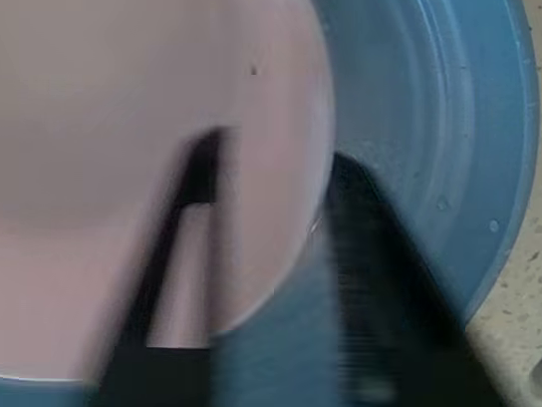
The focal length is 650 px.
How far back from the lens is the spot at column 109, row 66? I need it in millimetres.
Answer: 163 mm from the camera.
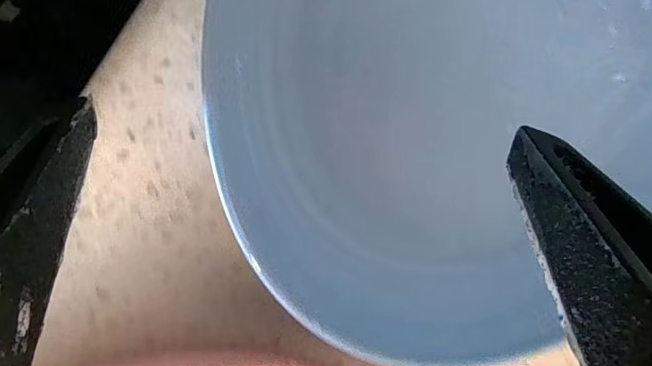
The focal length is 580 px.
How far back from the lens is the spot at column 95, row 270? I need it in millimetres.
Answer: 144 mm from the camera.
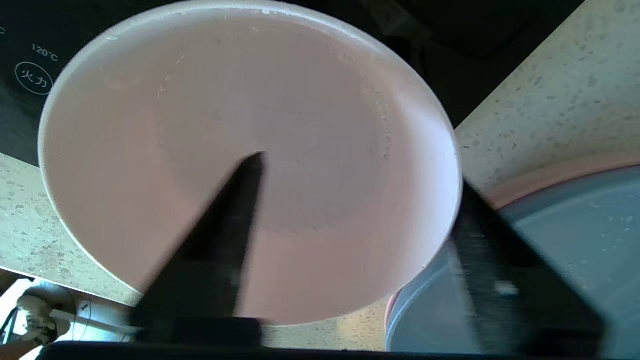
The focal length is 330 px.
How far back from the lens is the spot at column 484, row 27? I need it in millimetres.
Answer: 117 mm from the camera.
